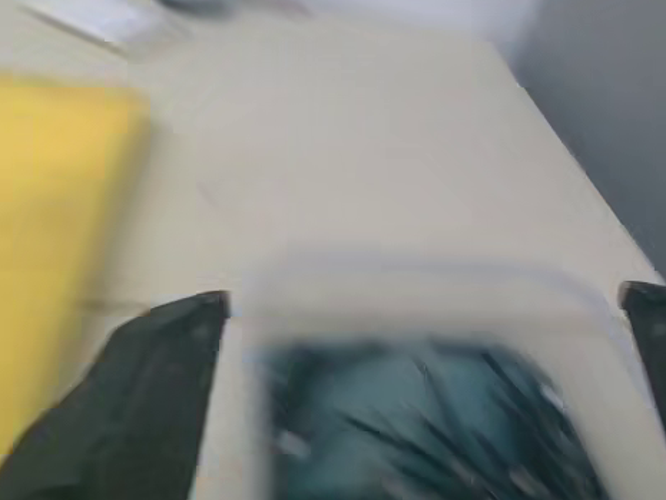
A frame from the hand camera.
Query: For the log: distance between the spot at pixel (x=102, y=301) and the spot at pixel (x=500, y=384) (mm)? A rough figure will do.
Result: 170 mm
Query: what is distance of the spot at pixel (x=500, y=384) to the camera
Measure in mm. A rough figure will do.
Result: 235 mm
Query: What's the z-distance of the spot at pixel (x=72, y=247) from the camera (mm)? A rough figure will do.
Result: 246 mm
